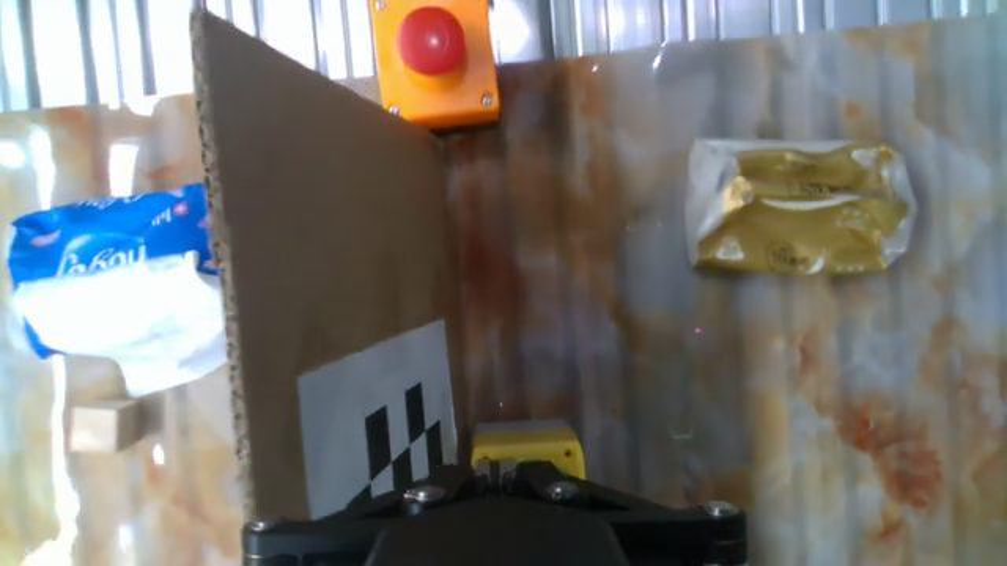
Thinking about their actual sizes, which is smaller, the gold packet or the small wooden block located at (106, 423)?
small wooden block
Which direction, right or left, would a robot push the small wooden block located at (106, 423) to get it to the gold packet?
right
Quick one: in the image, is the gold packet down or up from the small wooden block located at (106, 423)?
up
